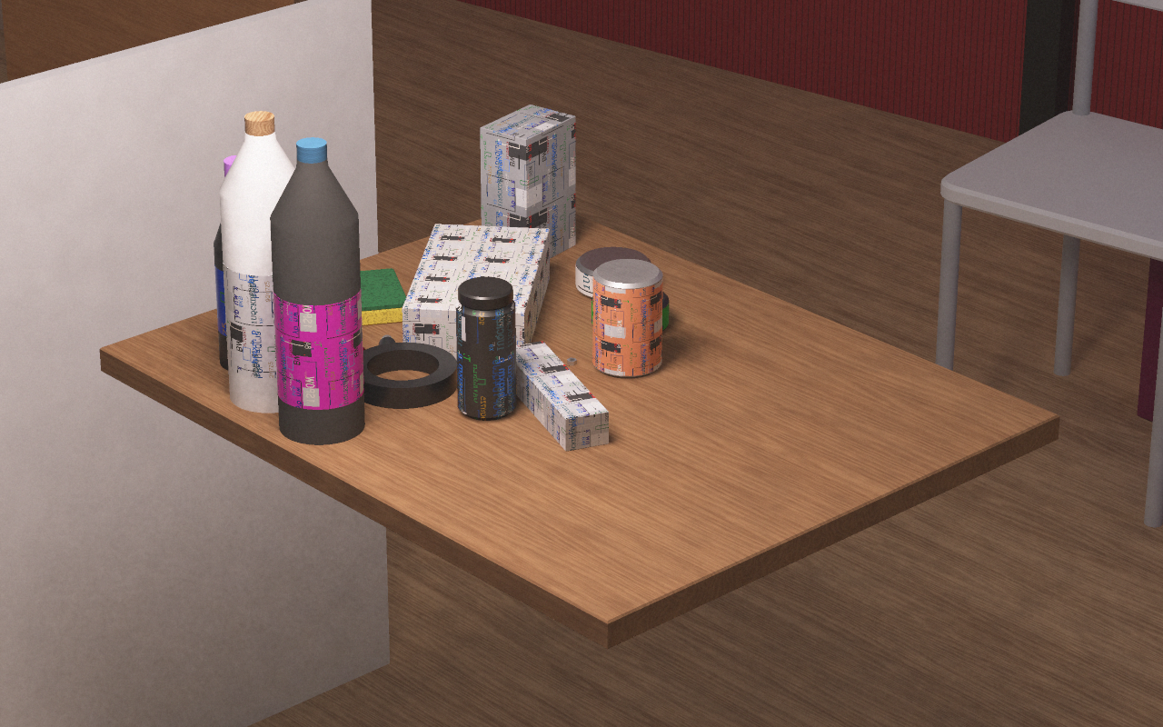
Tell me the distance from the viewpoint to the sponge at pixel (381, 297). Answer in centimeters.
345

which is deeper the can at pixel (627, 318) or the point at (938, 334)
point at (938, 334)

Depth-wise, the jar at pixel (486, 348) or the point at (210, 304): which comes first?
jar at pixel (486, 348)

